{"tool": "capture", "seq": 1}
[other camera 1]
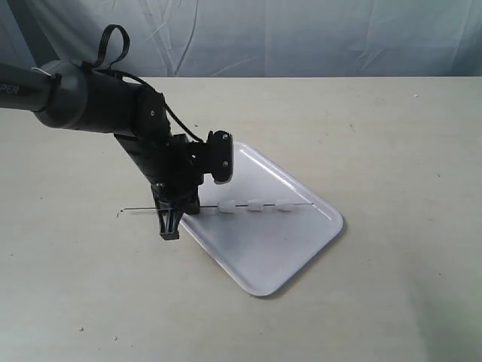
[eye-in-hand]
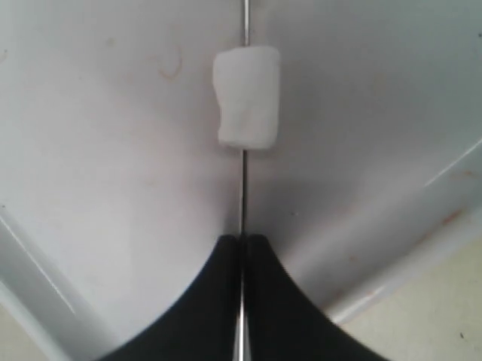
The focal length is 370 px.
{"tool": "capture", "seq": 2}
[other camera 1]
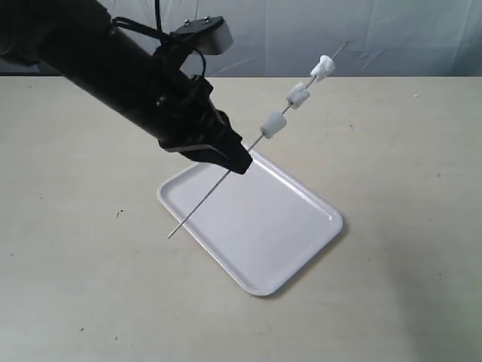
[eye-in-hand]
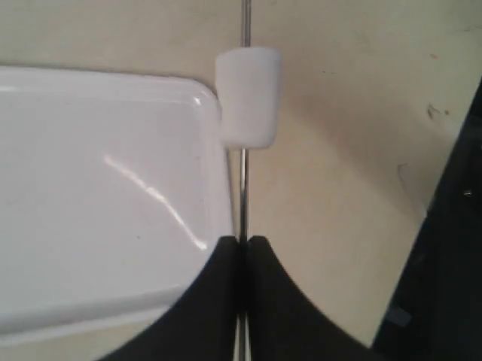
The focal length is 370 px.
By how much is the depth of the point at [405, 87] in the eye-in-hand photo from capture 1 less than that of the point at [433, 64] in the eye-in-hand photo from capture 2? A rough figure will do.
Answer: 40cm
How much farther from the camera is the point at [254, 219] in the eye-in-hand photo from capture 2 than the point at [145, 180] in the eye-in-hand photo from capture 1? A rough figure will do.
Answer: 22cm
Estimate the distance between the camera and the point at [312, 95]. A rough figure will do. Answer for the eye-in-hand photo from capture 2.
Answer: 40cm
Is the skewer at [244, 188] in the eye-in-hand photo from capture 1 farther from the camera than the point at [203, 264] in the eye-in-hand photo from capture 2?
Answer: no
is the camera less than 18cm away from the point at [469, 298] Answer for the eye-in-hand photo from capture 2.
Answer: no
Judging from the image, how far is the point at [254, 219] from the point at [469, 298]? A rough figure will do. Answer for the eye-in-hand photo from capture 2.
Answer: 27cm
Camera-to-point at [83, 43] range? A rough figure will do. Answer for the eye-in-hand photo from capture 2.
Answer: 30cm
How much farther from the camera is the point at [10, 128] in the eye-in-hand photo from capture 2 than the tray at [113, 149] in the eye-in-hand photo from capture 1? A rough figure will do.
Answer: 16cm
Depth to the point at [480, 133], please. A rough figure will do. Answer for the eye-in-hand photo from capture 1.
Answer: 9cm
